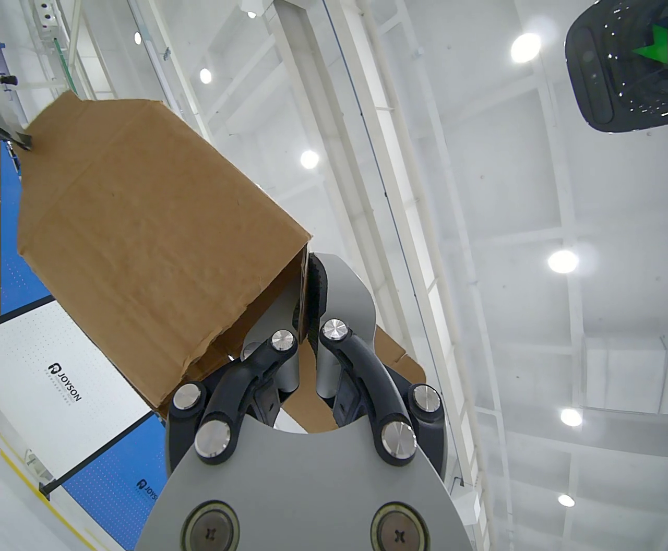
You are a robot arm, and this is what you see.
### Could you estimate how much farther the point at (90, 448) is from the camera than the brown cardboard carton located at (140, 220)?
About 6.6 ft

### Could you estimate how much farther the point at (335, 167) is from the camera than the point at (69, 439)?
About 5.6 ft

### Could you estimate how much farther the point at (458, 166) is from the camera than the point at (123, 517)?
About 4.2 ft

### Calculate the distance from the point at (396, 184) to the brown cardboard carton located at (140, 220).
About 12.4 ft

### Compute the norm of the vector from the point at (123, 517) to the point at (90, 448).
About 2.6 ft

### Seen from the camera, which is farther off, the point at (60, 463) or the point at (396, 184)?
The point at (396, 184)

### Please compute the straight-line distance between the point at (458, 166) and the point at (335, 167).
About 5.9 ft

